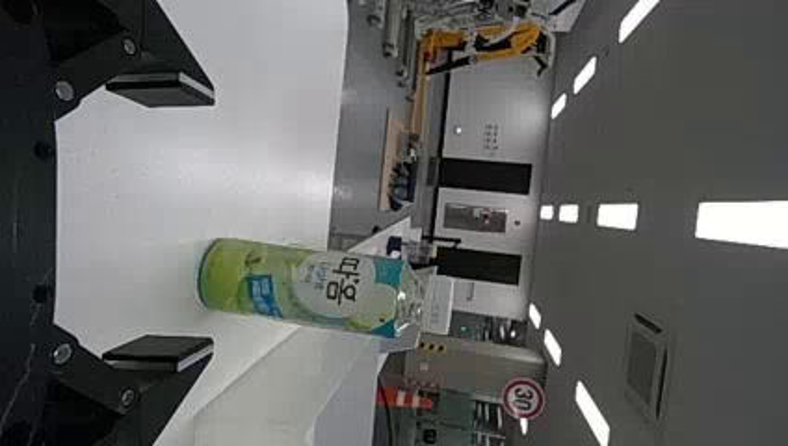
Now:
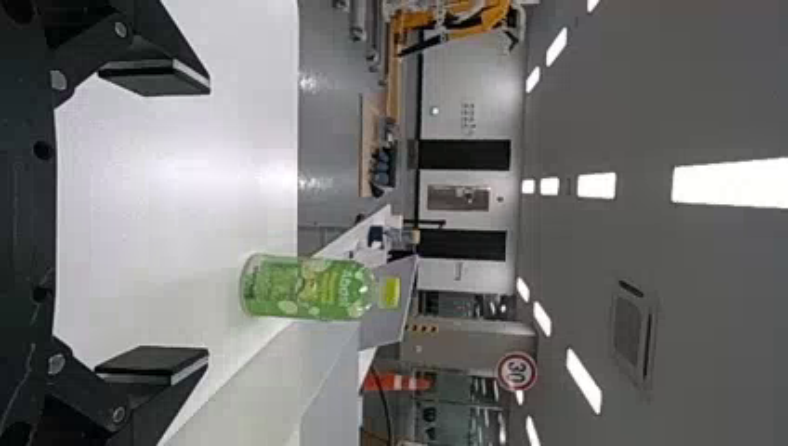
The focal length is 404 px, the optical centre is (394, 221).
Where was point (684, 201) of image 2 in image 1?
[708, 238]
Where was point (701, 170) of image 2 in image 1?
[728, 207]
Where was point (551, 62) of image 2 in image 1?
[577, 90]
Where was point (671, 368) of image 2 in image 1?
[686, 410]
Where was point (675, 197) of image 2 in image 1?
[699, 233]
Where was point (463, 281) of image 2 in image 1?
[474, 302]
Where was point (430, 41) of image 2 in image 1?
[458, 62]
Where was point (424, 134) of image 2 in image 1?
[446, 152]
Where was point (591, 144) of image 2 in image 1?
[615, 173]
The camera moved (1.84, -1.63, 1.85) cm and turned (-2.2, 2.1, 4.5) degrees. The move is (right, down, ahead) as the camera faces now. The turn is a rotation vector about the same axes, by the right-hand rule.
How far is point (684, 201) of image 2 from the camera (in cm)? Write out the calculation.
Match in image 1: (708, 238)
Lens distortion: small
Without the rotation = (708, 238) rotated by (2.2, -2.1, -4.5) degrees = (685, 199)
Disparity in y = 199 - 201 = -2 px, too small to triangulate
Depth ~ 297.9 cm
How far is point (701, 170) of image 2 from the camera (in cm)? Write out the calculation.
Match in image 1: (728, 207)
Lens distortion: small
Without the rotation = (728, 207) rotated by (2.2, -2.1, -4.5) degrees = (702, 167)
Disparity in y = 167 - 170 = -3 px, too small to triangulate
Depth ~ 277.8 cm
